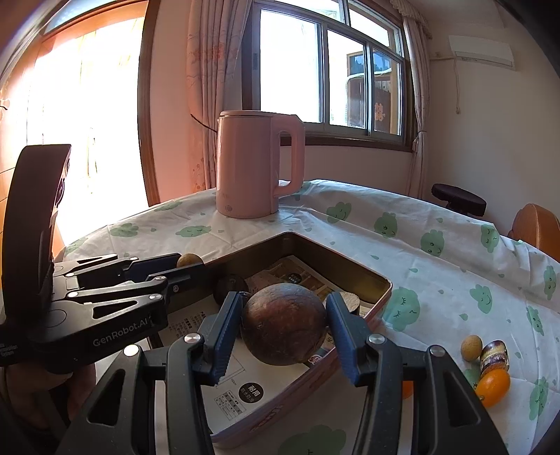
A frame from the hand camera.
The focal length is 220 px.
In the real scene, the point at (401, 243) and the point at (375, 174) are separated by 161cm, point to point.
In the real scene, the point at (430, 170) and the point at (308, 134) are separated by 164cm, point to point.
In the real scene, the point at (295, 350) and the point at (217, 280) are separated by 14cm, point to point.
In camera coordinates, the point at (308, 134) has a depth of 127cm.
